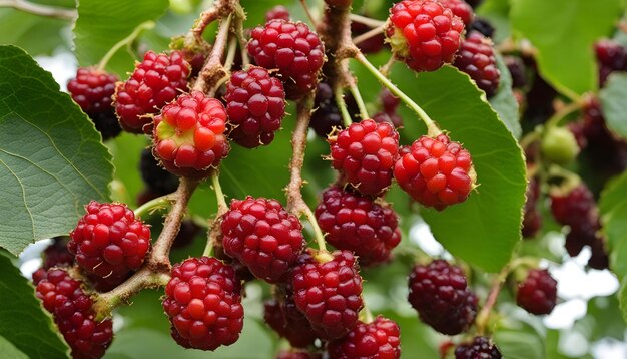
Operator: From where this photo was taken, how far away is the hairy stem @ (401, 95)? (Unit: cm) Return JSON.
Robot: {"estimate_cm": 30}
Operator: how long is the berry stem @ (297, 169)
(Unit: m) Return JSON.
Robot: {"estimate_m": 0.04}
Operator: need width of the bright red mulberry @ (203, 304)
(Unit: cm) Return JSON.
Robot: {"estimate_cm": 2}
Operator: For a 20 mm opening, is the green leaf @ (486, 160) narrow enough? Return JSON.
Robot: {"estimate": false}
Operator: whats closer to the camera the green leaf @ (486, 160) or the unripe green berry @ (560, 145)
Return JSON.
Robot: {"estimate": "green leaf"}
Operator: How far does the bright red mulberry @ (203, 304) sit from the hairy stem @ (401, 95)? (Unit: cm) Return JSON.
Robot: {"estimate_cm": 7}
